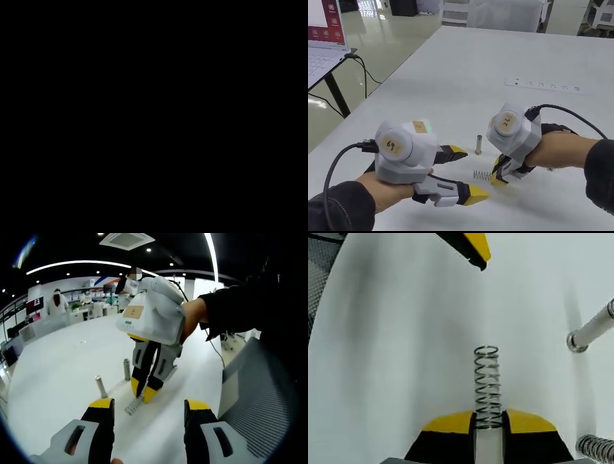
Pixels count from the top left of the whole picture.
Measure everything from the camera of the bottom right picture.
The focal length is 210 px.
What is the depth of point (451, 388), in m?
0.129
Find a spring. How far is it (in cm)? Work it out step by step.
Pixel: (487, 378)
Opposite edges: (475, 387), (500, 387)
Span in the image = 500 - 475 = 25 px
True span ≈ 1.6 cm
Distance from the camera = focal length * true span / span in the image = 210 * 1.6 / 25 = 13.4 cm
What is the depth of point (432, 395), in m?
0.127
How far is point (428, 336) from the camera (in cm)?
14.3
